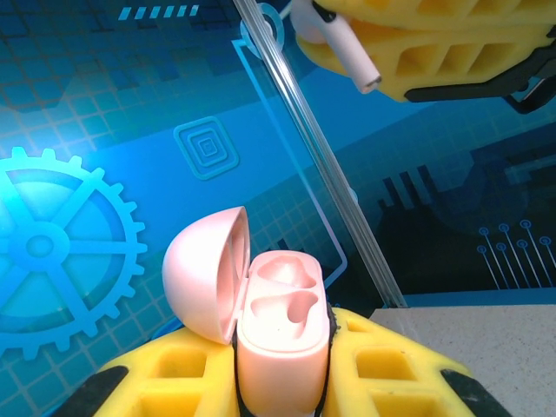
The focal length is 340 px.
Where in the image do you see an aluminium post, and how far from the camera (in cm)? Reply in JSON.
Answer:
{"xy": [321, 165], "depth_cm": 83.8}

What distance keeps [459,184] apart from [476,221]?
84 millimetres

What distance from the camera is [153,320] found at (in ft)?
1.74

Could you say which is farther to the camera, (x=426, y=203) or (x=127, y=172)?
(x=426, y=203)

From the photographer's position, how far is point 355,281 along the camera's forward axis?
841 mm

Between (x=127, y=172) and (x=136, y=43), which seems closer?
(x=127, y=172)

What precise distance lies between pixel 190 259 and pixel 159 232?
20.88 inches

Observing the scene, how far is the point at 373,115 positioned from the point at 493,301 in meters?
0.46

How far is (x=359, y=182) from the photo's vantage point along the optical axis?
0.83 meters

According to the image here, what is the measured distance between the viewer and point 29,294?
1.457 feet

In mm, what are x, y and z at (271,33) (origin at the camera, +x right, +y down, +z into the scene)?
(-15, -414, 798)

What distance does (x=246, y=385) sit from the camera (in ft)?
0.24

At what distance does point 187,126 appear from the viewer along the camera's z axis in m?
0.65

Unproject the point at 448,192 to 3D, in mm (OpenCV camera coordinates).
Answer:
(353, -32, 696)

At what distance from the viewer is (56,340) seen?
0.45m

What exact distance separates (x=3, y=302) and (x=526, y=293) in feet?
2.85

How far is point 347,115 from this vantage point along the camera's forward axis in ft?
2.53

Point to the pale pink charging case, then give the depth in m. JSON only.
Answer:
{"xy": [280, 331], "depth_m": 0.078}

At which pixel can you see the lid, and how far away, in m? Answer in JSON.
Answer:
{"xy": [201, 274], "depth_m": 0.071}
